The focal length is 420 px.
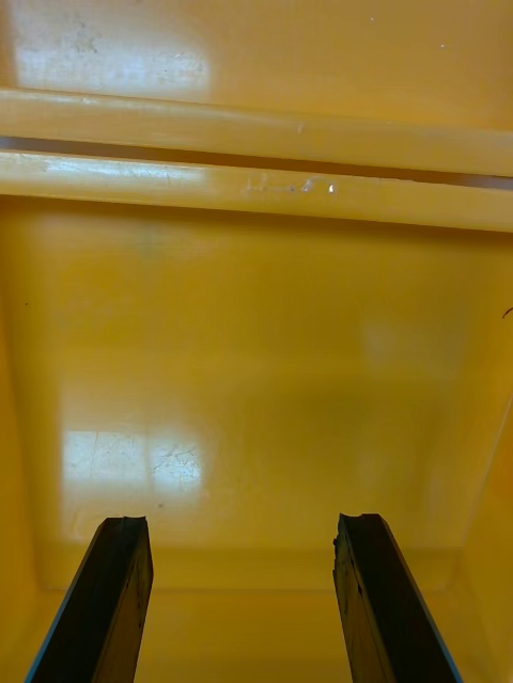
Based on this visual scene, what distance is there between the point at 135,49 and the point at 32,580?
1.081 ft

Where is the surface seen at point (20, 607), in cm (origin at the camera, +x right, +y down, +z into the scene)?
(-15.1, 18.6, 27.9)

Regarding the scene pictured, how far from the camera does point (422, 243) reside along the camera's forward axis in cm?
22.2

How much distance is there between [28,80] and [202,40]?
0.081 metres

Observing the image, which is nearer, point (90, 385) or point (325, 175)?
point (325, 175)

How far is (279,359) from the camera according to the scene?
9.50 inches

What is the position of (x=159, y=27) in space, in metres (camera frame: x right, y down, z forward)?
(-0.038, -0.135, 0.184)

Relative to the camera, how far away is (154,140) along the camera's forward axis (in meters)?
0.142

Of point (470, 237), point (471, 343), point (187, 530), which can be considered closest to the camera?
point (470, 237)

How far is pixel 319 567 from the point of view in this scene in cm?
29.8

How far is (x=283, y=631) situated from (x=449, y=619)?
0.396ft

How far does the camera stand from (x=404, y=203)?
0.152 metres

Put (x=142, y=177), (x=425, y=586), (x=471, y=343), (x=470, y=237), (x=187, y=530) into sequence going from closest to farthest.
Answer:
1. (x=142, y=177)
2. (x=470, y=237)
3. (x=471, y=343)
4. (x=187, y=530)
5. (x=425, y=586)

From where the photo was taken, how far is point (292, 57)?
0.190 meters

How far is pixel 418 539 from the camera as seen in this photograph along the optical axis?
0.294 meters

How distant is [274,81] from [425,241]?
0.111 m

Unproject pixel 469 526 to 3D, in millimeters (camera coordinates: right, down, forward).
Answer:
(157, 138, 293)

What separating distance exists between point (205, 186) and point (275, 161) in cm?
2.6

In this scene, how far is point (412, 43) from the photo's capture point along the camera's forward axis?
19.1 centimetres

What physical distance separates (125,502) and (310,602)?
15.5 cm

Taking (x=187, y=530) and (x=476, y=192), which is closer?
(x=476, y=192)

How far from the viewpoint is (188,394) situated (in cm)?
24.6

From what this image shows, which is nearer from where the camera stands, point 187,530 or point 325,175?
point 325,175
